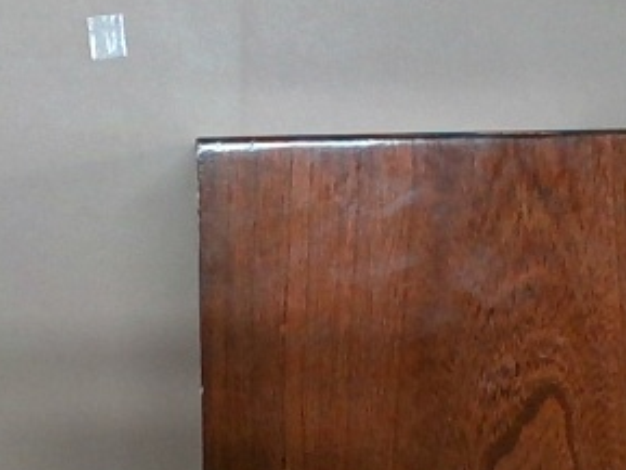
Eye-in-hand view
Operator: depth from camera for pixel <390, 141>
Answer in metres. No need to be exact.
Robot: 0.38 m
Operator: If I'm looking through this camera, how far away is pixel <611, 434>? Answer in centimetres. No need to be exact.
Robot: 41 cm
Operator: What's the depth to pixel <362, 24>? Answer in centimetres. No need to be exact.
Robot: 59 cm
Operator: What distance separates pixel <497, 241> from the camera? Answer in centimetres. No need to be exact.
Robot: 39 cm
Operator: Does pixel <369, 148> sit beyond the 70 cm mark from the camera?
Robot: No
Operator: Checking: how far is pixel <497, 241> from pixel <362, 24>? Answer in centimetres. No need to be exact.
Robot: 25 cm
